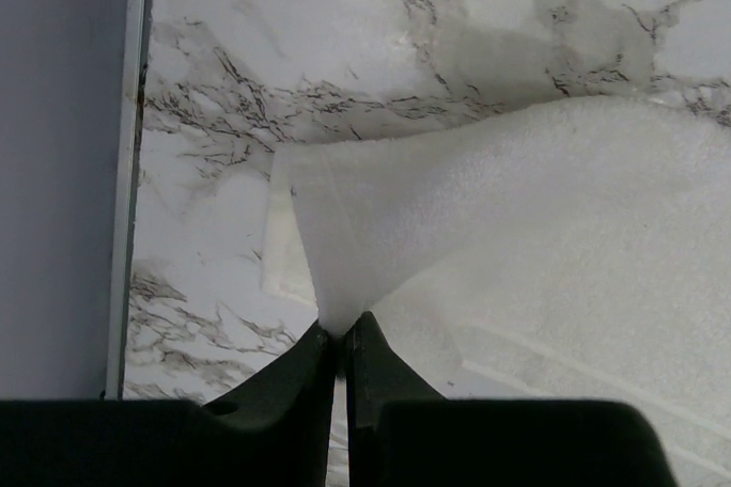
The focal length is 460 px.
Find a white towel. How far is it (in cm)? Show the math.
Location: (571, 239)
Edge pixels: (525, 388), (625, 99)
Apparent size = √((625 − 525)² + (388 − 99)²) = 306 px
Physical size ≈ 16.5 cm
Depth = focal length × physical size ÷ apparent size = 460 × 16.5 ÷ 306 = 24.8 cm
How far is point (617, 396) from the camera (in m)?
0.266
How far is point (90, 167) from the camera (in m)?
0.288
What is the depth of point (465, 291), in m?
0.259
